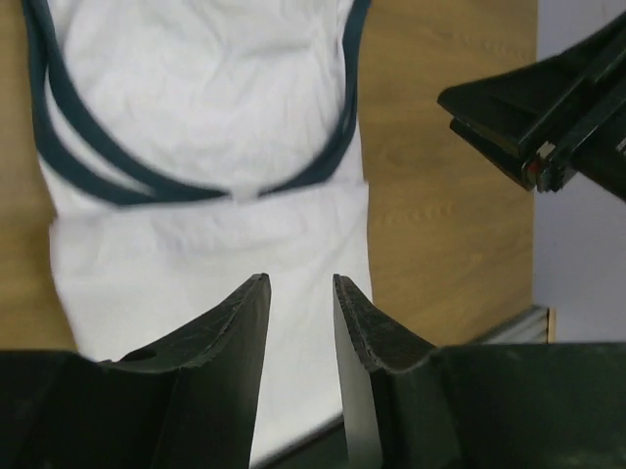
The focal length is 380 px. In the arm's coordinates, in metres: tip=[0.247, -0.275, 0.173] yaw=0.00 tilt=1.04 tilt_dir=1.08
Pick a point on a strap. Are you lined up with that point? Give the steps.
Strap: pixel (44, 51)
Where the gripper would land if lowered straight down: (168, 259)
Error right in the picture ~ -0.072 m
Error up in the picture ~ 0.123 m
Picture right, in the arm's axes = (cos(yaw), sin(yaw)) = (cos(0.00), sin(0.00)) = (1.000, 0.000)
Picture up, in the arm's axes = (-sin(yaw), cos(yaw)) = (0.000, 1.000)
Move = error right * picture right + error up * picture up = -0.072 * (1.000, 0.000) + 0.123 * (0.000, 1.000) = (-0.072, 0.123) m
New position = tip + move = (0.247, -0.275) + (-0.072, 0.123) = (0.175, -0.152) m
Length of the move = sqrt((-0.072)**2 + 0.123**2) = 0.143 m
Lined up (within 0.02 m)? 0.143 >= 0.02, so no
